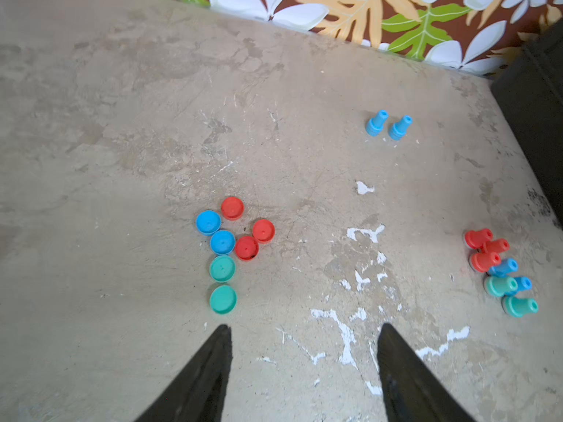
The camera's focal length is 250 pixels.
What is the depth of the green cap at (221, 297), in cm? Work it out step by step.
Actual size ≈ 2.6 cm
Opposite edges: (214, 290), (233, 309)
Apparent size = √((233 - 214)² + (309 - 290)²) = 27 px
Depth = focal length · actual size / apparent size = 250 · 2.6 / 27 = 24.1 cm
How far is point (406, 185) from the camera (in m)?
0.395
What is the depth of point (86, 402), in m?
0.196
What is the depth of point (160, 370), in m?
0.217
